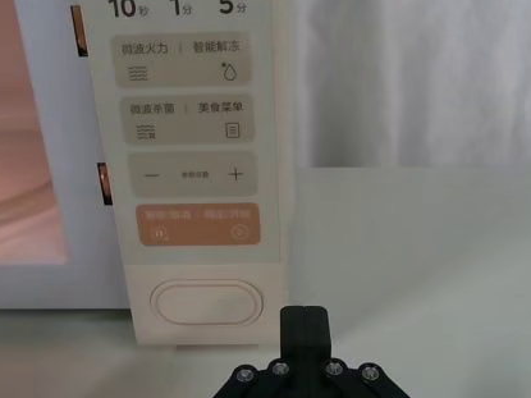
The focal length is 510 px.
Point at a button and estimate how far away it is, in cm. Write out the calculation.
Pixel: (183, 302)
Edges: (151, 302), (262, 302)
Apparent size = 262 − 151 = 111 px
True size ≈ 5.7 cm
Distance from the camera = focal length × true size ÷ apparent size = 510 × 5.7 ÷ 111 = 26.2 cm
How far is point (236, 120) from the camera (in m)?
0.220
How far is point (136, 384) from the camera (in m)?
0.262
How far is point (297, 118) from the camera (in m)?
0.578
